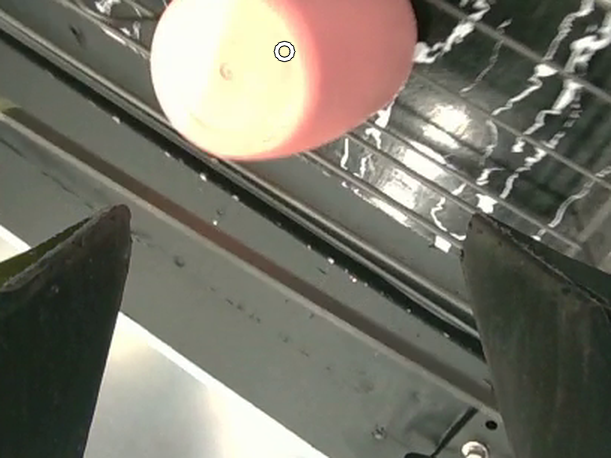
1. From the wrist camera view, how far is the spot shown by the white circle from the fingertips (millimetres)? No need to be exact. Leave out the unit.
45
